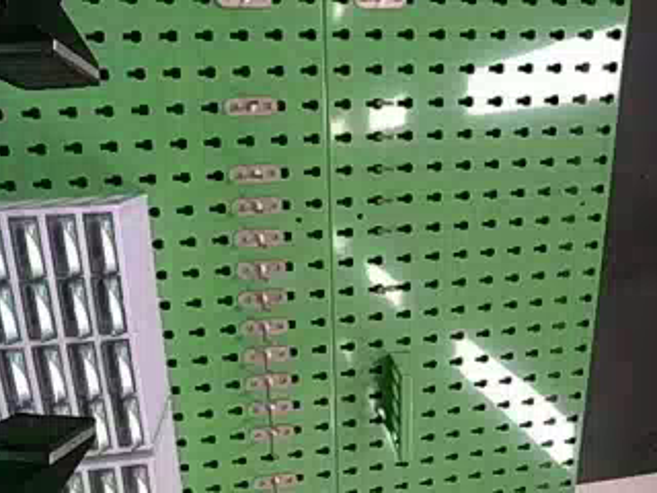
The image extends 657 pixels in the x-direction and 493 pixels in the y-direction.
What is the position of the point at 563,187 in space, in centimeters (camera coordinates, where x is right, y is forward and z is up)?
(39.8, 76.7, 9.9)

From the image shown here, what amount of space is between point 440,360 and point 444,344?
32mm

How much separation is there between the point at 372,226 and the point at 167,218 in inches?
12.64

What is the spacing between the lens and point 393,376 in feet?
2.443

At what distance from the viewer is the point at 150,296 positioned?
631 mm

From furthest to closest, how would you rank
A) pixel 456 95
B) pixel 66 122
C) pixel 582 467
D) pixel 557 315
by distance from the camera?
pixel 582 467
pixel 557 315
pixel 456 95
pixel 66 122

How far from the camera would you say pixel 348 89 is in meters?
0.670

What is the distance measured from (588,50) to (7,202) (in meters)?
0.911

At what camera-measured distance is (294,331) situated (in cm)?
73.6

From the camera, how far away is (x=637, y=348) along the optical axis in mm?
956

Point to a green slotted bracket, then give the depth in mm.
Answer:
(403, 405), 723 mm

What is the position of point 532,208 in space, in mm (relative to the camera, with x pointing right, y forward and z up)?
(346, 765, 64)

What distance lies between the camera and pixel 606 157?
0.769 metres

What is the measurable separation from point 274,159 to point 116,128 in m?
0.231

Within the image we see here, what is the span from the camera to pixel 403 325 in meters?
0.768

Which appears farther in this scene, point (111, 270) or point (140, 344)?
point (140, 344)

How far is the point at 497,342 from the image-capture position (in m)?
0.808

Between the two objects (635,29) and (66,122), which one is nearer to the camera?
(66,122)
